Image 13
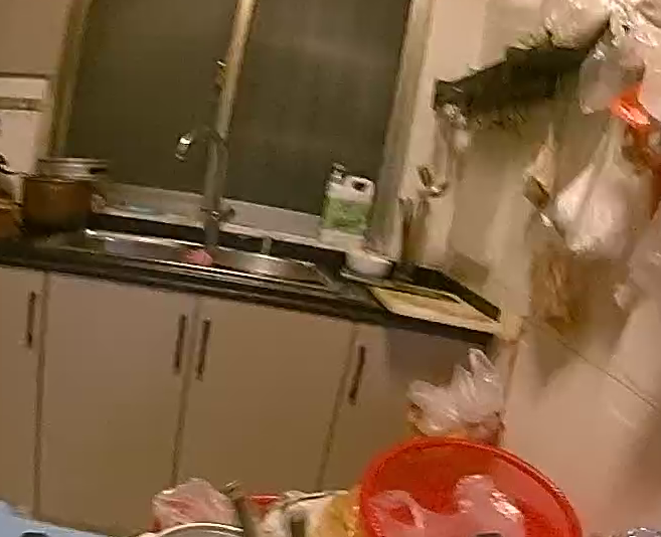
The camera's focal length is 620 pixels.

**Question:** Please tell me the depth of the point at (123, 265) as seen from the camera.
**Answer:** approximately 1.39 metres

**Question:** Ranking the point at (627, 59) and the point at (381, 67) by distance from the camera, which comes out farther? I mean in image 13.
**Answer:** the point at (381, 67)

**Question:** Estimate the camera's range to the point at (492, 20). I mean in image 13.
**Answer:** approximately 1.86 metres

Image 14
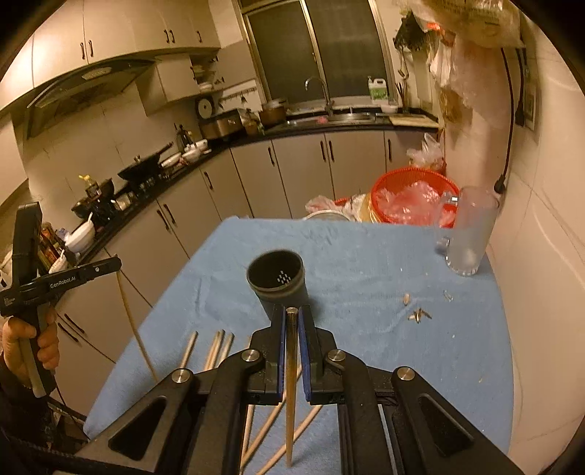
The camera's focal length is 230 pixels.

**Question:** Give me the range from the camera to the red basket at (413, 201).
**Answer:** approximately 0.61 metres

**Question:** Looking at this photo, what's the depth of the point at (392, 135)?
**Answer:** approximately 1.09 metres

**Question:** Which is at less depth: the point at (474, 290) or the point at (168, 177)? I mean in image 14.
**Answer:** the point at (474, 290)

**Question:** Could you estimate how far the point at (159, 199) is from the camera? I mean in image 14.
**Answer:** approximately 1.05 metres

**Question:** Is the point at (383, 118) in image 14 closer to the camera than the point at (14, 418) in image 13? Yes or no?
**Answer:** yes

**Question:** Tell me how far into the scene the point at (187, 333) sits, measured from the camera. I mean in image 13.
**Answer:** approximately 1.42 metres

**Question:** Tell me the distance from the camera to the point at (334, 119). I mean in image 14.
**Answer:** approximately 1.32 metres

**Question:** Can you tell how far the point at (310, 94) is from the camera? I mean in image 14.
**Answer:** approximately 1.61 metres

